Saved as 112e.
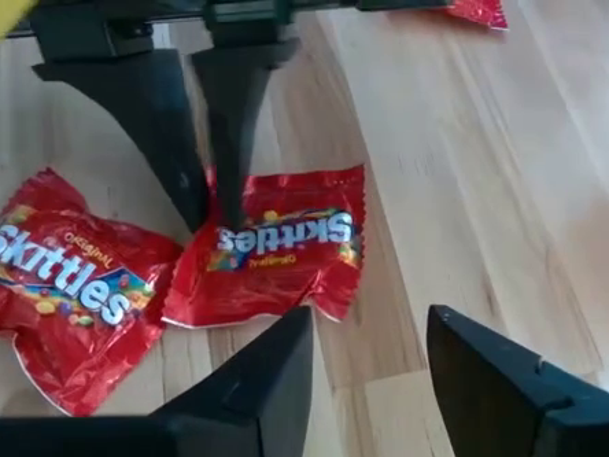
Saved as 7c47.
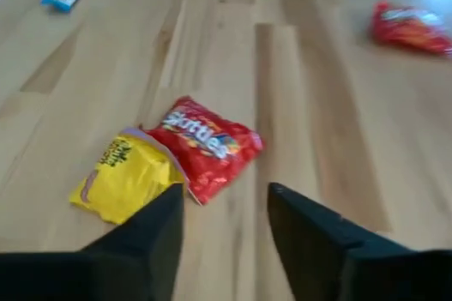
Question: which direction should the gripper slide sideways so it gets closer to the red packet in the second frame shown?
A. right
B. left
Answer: A. right

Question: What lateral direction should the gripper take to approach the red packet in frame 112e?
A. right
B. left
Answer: B. left

